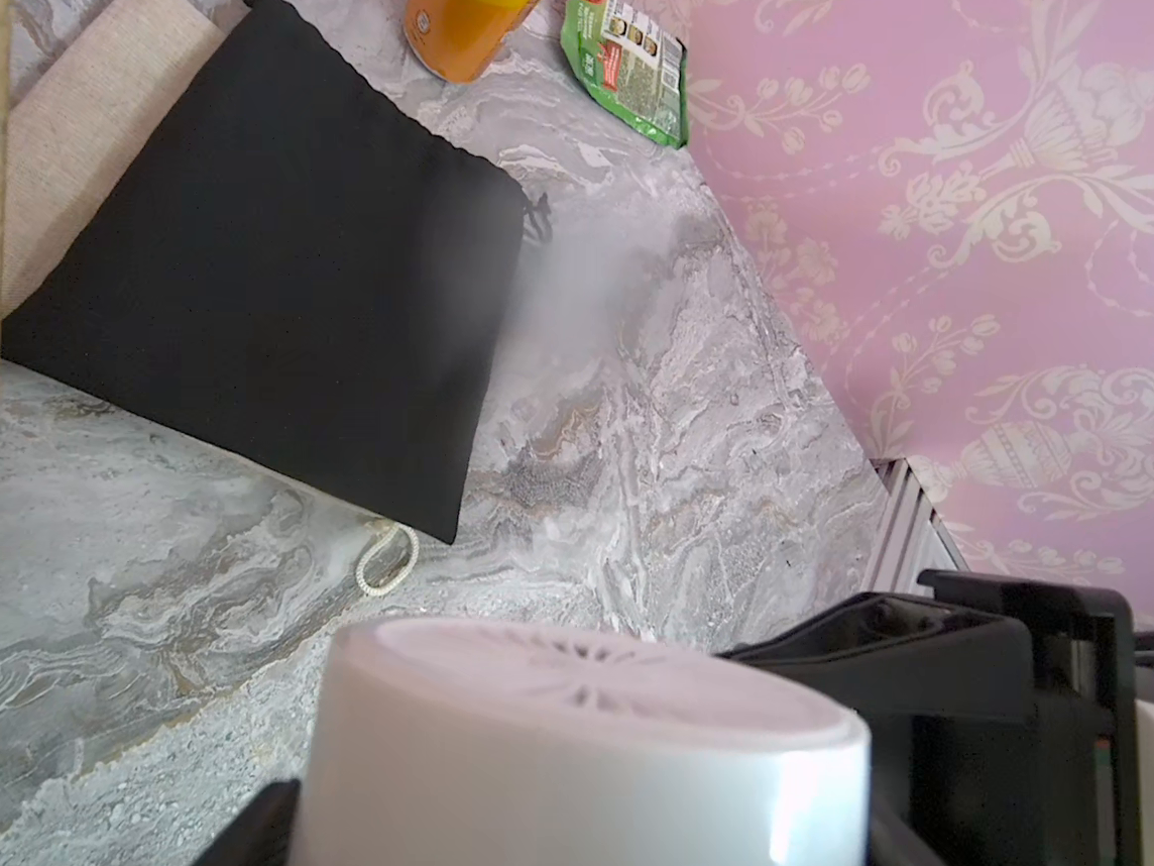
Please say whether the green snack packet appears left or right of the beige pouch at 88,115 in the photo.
right
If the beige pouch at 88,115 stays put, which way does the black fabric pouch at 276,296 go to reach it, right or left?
left
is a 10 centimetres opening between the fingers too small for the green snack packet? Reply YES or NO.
YES
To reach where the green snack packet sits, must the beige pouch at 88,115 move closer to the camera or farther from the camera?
farther
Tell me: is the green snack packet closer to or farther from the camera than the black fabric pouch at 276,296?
farther
